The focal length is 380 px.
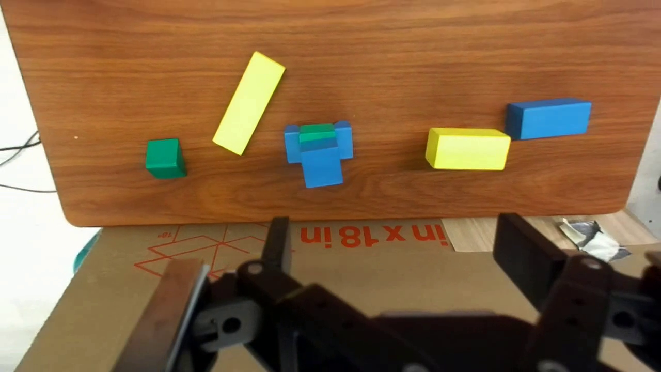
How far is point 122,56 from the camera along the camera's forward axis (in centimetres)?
33.1

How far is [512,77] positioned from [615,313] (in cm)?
28.3

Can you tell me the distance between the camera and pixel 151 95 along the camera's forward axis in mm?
345

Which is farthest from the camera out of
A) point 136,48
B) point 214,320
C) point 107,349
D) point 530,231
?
point 136,48

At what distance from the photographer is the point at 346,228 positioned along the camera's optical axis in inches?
15.94

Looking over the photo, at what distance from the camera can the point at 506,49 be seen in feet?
1.11

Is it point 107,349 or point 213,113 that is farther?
point 213,113

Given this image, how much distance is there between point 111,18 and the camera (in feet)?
1.05

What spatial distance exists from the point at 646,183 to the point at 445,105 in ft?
3.90

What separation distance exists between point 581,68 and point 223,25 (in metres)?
0.32

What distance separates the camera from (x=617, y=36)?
336mm

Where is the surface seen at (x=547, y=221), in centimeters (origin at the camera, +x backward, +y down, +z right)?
(-41.1, 3.7, 23.4)

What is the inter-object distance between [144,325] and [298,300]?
0.04m

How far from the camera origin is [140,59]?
33.3 cm

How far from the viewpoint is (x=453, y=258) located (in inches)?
14.61

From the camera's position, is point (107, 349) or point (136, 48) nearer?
point (107, 349)

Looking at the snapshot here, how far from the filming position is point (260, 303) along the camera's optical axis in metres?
0.11

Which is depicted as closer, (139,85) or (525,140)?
(139,85)

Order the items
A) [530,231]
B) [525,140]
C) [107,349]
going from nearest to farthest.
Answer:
[530,231] → [107,349] → [525,140]

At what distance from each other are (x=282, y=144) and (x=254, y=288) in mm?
271

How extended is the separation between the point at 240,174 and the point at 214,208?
0.157 feet

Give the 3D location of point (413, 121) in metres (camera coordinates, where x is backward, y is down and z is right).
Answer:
(-0.361, -0.063, 0.078)

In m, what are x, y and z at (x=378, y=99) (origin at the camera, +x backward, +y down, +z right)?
(-0.352, -0.082, 0.044)
